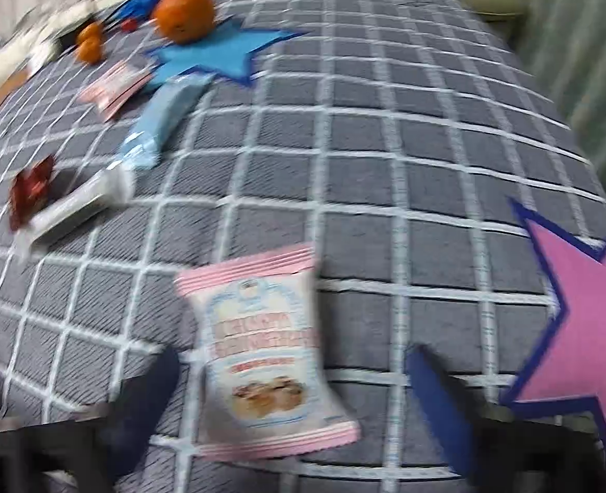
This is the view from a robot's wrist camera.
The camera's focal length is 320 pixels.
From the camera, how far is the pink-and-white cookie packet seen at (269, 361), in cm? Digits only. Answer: 11.6
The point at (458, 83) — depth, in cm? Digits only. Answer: 20.7
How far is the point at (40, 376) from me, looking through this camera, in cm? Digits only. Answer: 11.7
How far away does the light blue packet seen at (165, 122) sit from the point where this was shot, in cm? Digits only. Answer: 18.2
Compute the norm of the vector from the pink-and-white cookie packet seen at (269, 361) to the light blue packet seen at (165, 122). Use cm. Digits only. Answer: 16.0
